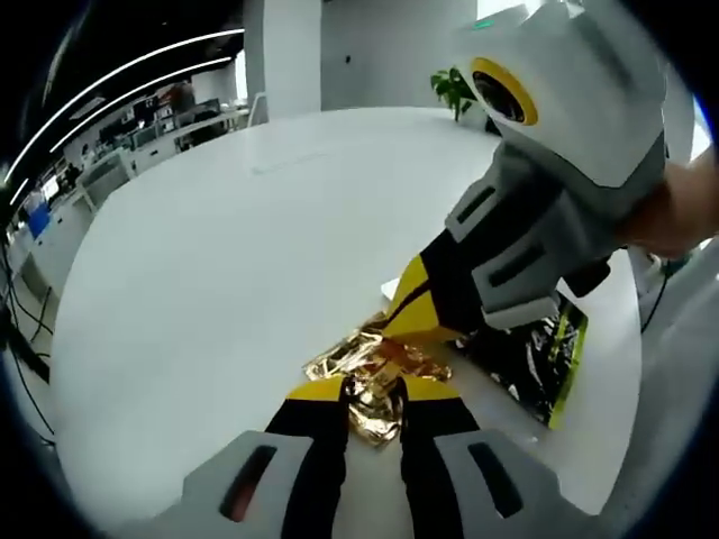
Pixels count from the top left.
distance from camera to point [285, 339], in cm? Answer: Maybe 14.0 cm.
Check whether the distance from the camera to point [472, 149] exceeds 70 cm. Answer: No.
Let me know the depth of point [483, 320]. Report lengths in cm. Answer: Depth: 9.3 cm.
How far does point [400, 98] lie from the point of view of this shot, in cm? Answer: Point [400, 98] sits about 226.3 cm away.
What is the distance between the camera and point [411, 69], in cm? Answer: It's about 192.6 cm away.
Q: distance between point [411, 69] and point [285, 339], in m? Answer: Estimated: 2.956 m.
